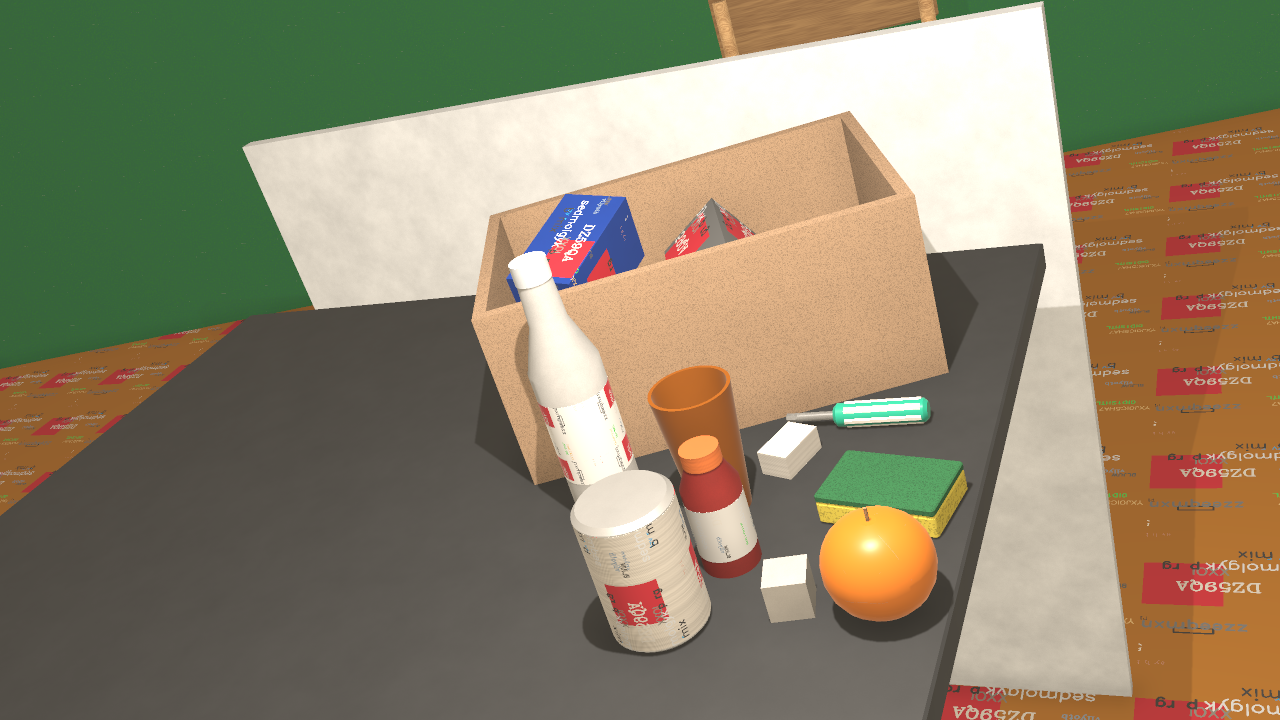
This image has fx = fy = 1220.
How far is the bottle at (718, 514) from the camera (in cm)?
92.6
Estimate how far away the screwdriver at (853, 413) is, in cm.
104.9
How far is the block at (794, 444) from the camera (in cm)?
103.5
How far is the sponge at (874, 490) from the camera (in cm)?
89.3
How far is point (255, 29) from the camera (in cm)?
353.7
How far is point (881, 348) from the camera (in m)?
1.05
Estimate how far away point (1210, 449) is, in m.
2.07
